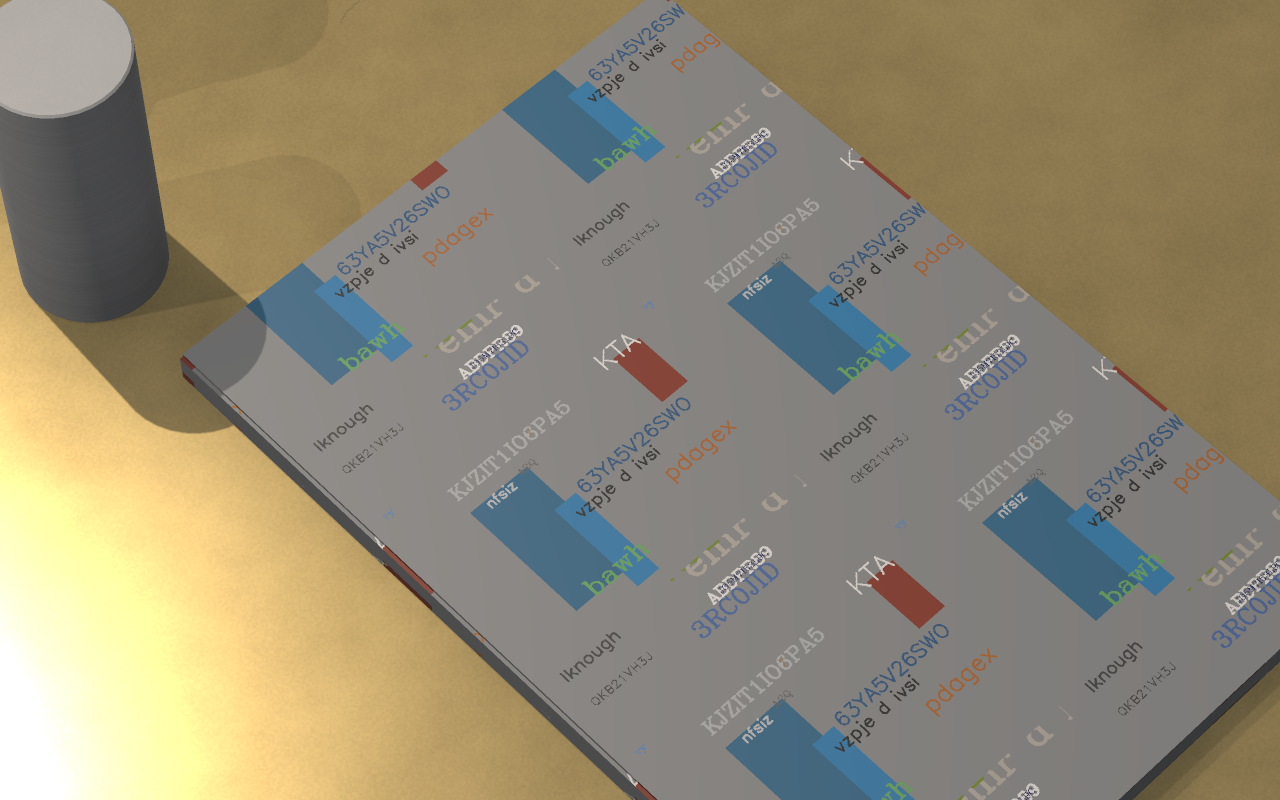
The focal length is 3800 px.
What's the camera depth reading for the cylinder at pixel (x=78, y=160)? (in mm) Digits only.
894
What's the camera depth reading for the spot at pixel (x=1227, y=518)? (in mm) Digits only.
916
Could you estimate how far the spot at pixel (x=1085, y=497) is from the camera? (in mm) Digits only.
919
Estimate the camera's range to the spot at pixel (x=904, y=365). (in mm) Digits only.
938
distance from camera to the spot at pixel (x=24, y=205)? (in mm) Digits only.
914
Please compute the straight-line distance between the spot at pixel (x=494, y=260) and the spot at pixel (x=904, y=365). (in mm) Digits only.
106
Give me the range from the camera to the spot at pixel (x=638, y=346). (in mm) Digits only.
940
